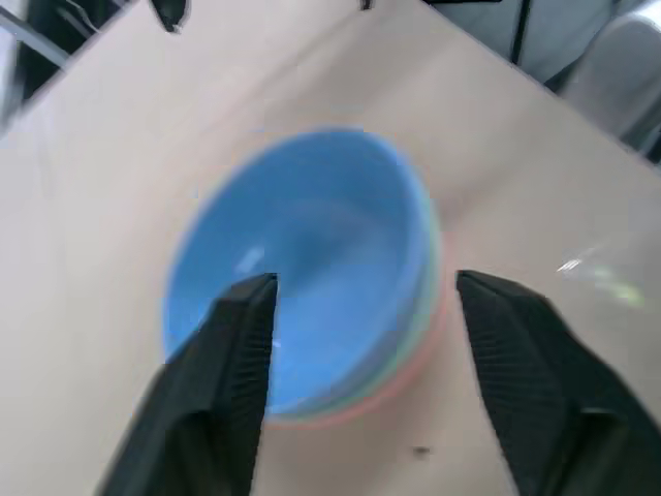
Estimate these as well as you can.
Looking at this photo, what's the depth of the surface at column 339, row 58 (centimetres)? 32.8 cm
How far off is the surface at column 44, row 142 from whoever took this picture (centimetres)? 52.8 cm
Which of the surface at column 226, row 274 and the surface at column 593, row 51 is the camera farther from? the surface at column 593, row 51
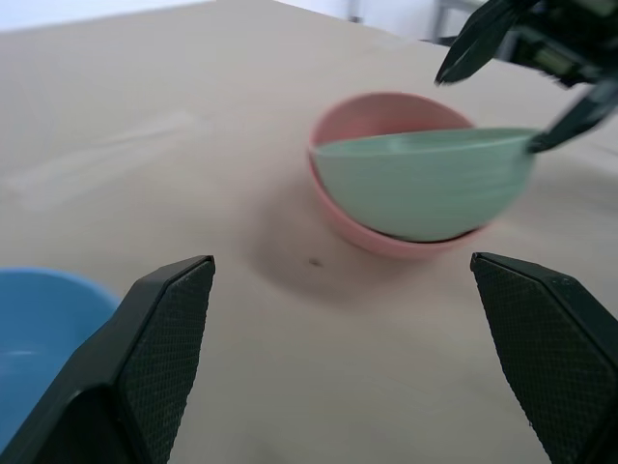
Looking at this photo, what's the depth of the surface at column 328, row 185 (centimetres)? 24.4 cm
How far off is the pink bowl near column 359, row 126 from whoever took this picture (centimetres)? 30.7 cm
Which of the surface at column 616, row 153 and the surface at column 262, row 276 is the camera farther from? the surface at column 616, row 153
